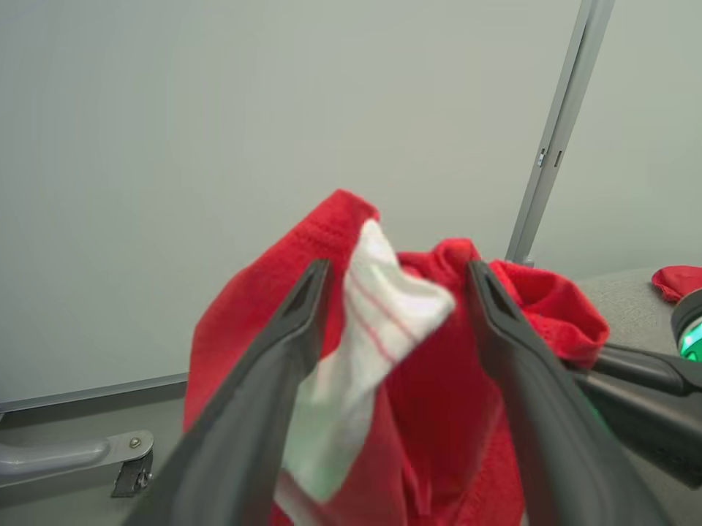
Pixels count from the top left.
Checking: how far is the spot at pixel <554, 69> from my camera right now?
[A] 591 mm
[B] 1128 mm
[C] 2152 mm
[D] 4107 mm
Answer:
[A] 591 mm
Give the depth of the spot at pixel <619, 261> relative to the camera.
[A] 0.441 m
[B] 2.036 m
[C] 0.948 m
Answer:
[C] 0.948 m
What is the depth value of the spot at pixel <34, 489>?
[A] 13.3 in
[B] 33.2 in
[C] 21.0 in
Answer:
[C] 21.0 in
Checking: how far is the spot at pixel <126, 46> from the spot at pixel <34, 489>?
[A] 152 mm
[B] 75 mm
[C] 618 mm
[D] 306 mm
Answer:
[C] 618 mm
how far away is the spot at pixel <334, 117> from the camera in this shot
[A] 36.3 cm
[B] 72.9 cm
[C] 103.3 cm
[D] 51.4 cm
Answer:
[D] 51.4 cm
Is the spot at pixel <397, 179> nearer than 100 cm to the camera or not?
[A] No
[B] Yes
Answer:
[B] Yes
